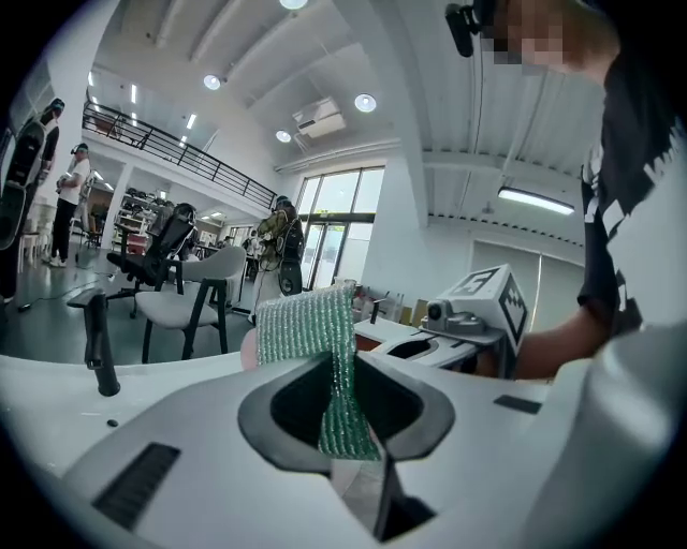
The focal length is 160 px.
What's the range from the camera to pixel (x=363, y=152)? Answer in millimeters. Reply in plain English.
From where the picture was taken, pixel (x=363, y=152) is about 4265 mm away.
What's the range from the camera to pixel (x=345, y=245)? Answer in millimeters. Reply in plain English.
From where the picture was taken, pixel (x=345, y=245) is about 4597 mm away.
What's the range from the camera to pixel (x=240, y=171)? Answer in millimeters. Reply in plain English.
From where the picture was taken, pixel (x=240, y=171) is about 4482 mm away.
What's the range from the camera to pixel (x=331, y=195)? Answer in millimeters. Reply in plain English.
From where the picture was taken, pixel (x=331, y=195) is about 5051 mm away.
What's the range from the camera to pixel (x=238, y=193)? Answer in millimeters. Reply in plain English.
From where the picture was taken, pixel (x=238, y=193) is about 4665 mm away.
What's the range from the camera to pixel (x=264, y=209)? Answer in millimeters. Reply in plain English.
From where the picture was taken, pixel (x=264, y=209) is about 5579 mm away.
